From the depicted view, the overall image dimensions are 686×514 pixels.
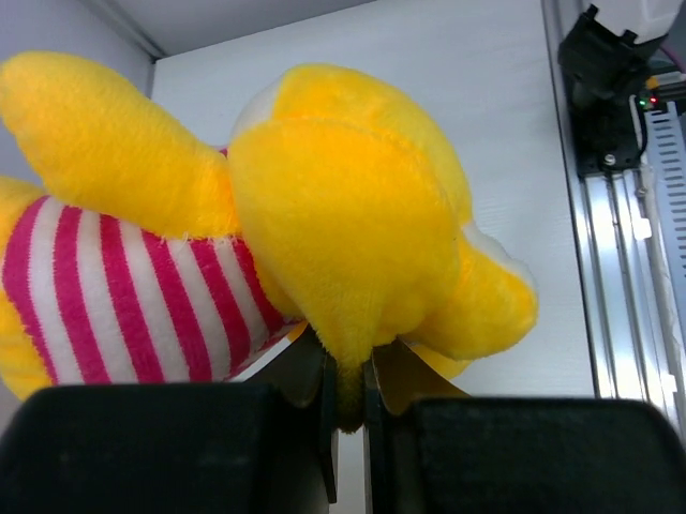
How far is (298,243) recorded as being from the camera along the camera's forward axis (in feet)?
0.29

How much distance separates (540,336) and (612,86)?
0.29 m

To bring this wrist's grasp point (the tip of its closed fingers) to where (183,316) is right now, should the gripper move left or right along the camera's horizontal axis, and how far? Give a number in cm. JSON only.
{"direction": "left", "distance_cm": 4.2}

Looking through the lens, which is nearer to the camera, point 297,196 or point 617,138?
point 297,196

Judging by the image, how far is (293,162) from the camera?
0.09 meters

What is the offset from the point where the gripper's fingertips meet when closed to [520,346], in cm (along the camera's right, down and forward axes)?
(20.8, 8.8, 35.7)

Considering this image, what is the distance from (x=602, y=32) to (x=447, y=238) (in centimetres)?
45.2

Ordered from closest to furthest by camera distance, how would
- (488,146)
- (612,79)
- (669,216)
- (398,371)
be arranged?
(398,371), (612,79), (669,216), (488,146)

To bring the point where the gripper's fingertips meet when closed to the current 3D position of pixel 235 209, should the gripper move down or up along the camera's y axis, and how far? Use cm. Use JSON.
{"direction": "up", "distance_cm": 3.1}

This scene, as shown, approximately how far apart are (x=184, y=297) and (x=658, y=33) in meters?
0.49

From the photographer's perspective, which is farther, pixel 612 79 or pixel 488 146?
pixel 488 146

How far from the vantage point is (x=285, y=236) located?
0.295 feet

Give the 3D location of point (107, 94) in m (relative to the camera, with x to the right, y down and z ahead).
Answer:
(-0.050, -0.034, 0.087)

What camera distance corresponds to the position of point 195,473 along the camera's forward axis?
0.03 meters

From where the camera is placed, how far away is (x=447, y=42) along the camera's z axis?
63.6cm

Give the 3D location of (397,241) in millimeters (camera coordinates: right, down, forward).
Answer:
(10, -3, 88)

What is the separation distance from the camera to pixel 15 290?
9.8 cm

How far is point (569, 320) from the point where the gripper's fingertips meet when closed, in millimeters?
438

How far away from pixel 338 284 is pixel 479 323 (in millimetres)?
38

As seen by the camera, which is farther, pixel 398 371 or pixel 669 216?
pixel 669 216

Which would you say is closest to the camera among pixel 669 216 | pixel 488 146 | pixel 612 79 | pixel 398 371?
pixel 398 371

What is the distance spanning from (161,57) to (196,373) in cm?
94.1

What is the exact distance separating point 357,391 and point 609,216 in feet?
1.72

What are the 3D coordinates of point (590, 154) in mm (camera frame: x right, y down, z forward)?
(304, -130, 523)

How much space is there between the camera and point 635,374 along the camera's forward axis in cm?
46.1

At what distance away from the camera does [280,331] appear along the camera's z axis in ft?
0.39

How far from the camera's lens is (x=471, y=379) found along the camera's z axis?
1.685ft
